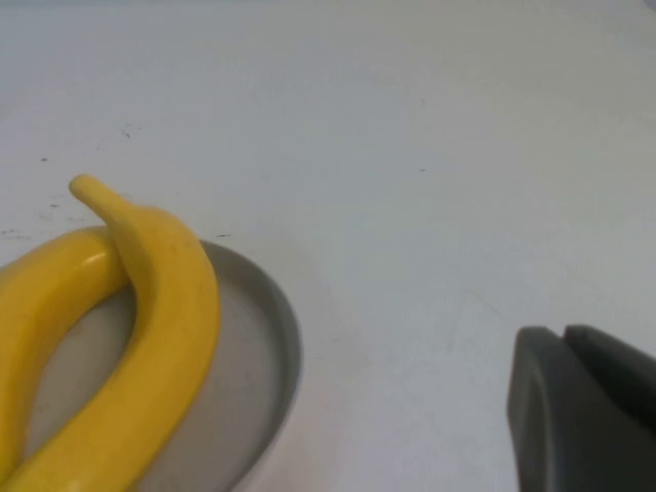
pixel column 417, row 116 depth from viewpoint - 0.438 meters
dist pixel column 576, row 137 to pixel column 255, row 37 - 0.296 meters
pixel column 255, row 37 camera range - 0.558 meters
